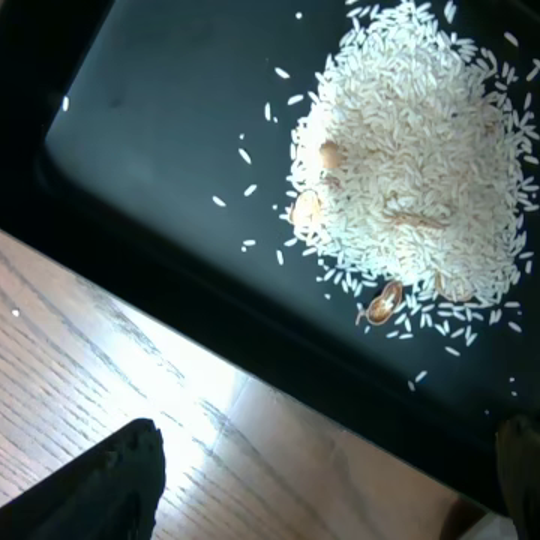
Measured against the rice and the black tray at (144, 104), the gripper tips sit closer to the rice.
